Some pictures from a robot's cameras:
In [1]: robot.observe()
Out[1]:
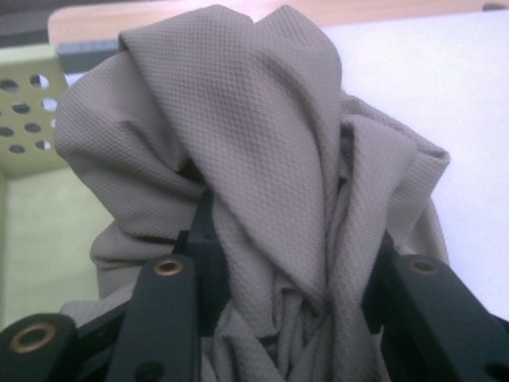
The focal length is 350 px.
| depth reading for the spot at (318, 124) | 0.084 m. |
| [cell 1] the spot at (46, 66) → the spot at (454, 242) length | 0.281 m. |
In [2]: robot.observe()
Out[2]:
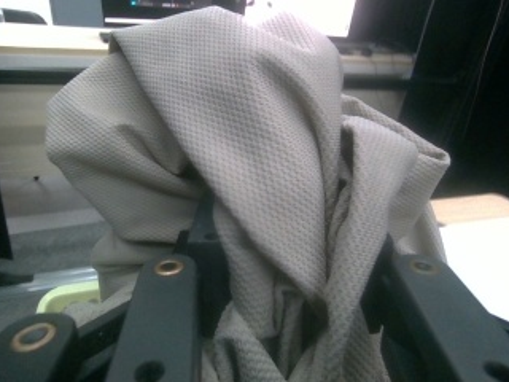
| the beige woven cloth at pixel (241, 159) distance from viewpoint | 0.083 m. |
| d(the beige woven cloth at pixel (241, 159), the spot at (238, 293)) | 0.032 m. |
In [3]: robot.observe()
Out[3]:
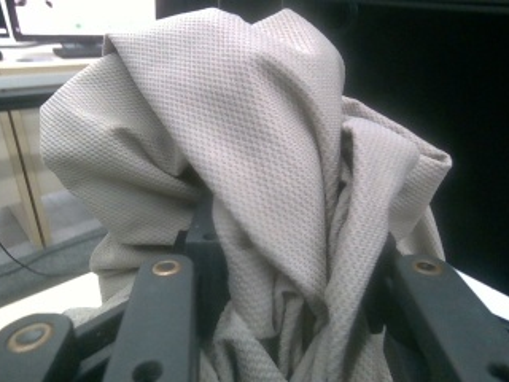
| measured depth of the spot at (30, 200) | 1.329 m. |
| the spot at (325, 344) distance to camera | 0.078 m. |
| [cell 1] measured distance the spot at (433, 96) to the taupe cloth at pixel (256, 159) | 0.311 m. |
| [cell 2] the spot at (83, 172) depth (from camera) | 0.098 m. |
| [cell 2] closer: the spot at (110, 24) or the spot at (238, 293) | The spot at (238, 293). |
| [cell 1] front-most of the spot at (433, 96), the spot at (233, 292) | The spot at (233, 292). |
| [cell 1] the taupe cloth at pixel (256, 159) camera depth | 0.080 m. |
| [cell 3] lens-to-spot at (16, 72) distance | 1.086 m. |
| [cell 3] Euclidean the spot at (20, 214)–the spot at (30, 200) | 0.116 m. |
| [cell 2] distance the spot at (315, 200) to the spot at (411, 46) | 1.896 m. |
